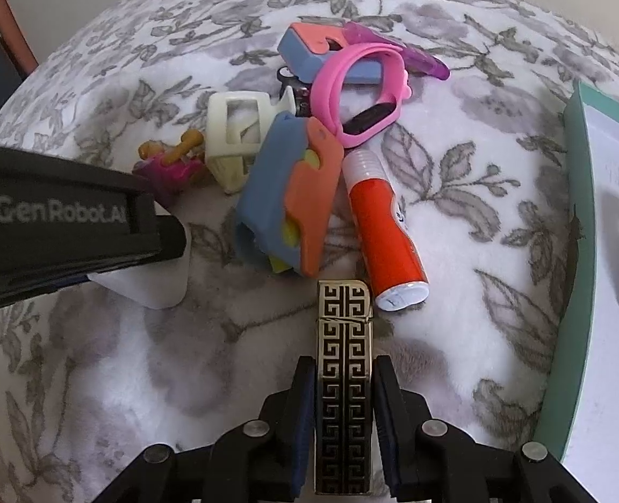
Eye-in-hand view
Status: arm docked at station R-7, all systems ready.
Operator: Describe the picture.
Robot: A black gripper is at a patterned lighter on a floral cloth, with a pile of small colourful items beyond it and a teal-edged tray to the right.
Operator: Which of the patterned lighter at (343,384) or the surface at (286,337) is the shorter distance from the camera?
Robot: The patterned lighter at (343,384)
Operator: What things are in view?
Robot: A patterned lighter, a red tube with a white cap, a pink band, blue and orange plastic items, a cream plastic piece, a small toy figure, a teal-edged tray and a black gripper on a floral cloth.
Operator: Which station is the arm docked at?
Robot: The arm is docked at station R-7.
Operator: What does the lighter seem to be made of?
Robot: It seems to be made of metal.
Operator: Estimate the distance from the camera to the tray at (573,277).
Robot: 113 mm
